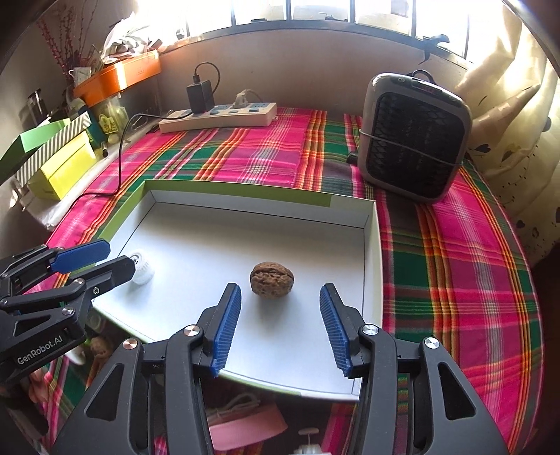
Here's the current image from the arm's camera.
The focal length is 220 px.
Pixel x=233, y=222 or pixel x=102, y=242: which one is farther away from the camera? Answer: pixel x=233, y=222
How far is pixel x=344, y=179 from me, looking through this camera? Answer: approx. 9.3 inches
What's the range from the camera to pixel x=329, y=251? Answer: approx. 6.9 inches
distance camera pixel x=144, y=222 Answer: approx. 8.2 inches
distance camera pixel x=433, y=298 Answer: approx. 5.5 inches
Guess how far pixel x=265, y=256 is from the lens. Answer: approx. 6.9 inches
